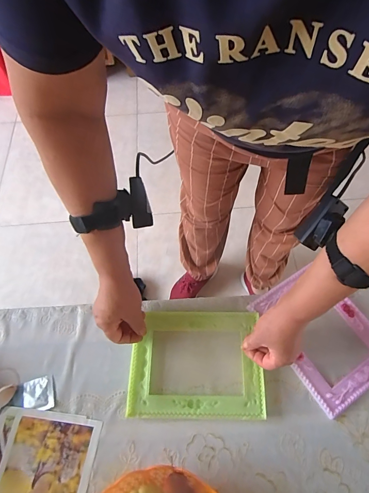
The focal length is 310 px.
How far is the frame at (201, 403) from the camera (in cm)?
49.0
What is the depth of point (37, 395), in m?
0.48
